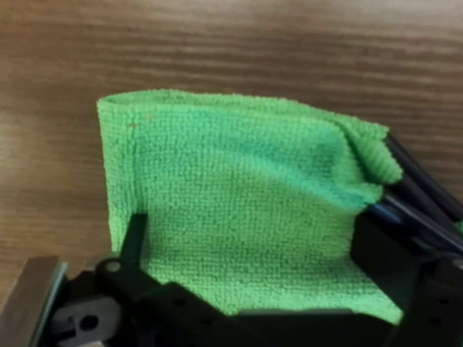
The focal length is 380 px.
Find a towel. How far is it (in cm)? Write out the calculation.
Pixel: (252, 173)
Endpoints: (108, 197), (362, 210)
Apparent size = sqrt((362 - 108)^2 + (210 - 197)^2) = 254 px
Actual size: about 9.9 cm
Distance from the camera = focal length * actual size / apparent size = 380 * 9.9 / 254 = 14.8 cm
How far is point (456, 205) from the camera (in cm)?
13.8
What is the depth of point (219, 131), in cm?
14.3
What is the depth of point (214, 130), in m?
0.143
